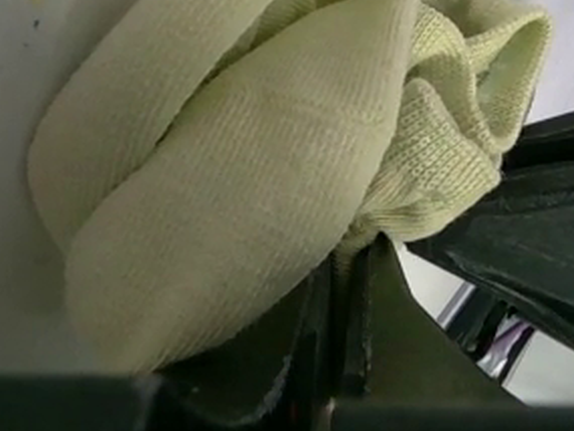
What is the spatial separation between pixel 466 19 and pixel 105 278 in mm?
79

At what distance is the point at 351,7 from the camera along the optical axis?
0.334 ft

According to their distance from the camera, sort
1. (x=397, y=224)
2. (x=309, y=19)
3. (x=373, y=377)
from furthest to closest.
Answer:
1. (x=397, y=224)
2. (x=309, y=19)
3. (x=373, y=377)

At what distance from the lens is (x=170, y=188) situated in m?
0.090

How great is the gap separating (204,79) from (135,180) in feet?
0.048

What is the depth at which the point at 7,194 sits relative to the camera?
0.093 m

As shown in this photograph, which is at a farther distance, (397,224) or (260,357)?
(397,224)

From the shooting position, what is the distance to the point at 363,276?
0.114 m

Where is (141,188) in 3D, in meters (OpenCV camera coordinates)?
(-0.016, -0.003, 0.090)

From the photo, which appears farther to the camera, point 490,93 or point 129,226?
point 490,93

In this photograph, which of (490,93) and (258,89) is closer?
(258,89)

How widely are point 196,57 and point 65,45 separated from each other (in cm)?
1.4

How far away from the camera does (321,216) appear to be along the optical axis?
9.2cm

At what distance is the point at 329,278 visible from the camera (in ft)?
0.376

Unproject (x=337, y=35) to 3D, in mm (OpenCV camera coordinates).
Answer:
(6, -23, 98)

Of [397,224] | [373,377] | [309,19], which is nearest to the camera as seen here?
[373,377]

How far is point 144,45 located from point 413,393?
0.046 m

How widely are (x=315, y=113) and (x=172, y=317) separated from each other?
2.8cm

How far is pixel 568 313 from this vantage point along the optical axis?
14.8cm

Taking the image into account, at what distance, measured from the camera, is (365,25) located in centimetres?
9.9

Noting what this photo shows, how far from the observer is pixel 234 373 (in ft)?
0.270

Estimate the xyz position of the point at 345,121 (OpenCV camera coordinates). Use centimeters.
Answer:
(0.7, -1.1, 9.2)

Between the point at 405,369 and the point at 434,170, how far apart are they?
1.66 inches
